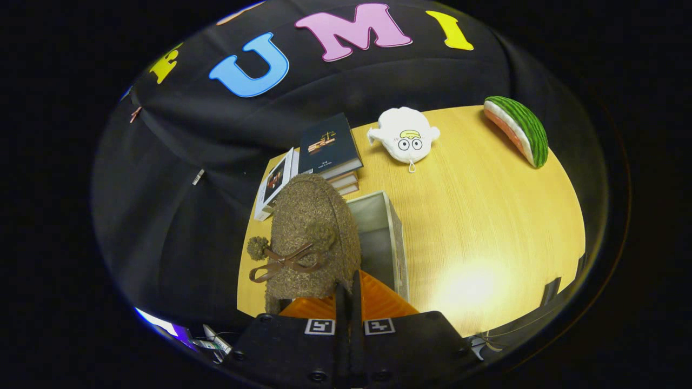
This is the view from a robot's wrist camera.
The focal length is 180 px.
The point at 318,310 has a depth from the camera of 0.08 m.
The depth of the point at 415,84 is 0.55 m.
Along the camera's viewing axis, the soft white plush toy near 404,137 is 0.42 m out.
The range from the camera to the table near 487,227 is 0.30 m.
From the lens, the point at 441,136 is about 0.49 m away.
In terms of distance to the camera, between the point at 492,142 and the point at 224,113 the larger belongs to the point at 224,113.
